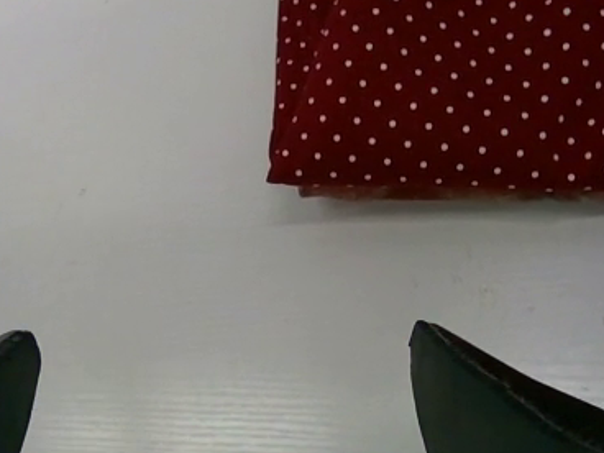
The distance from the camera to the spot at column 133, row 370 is 14.9 inches.
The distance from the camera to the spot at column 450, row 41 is 12.8 inches.
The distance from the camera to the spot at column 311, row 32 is 14.3 inches.
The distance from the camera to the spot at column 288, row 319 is 14.4 inches.
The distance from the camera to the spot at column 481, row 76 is 12.5 inches.
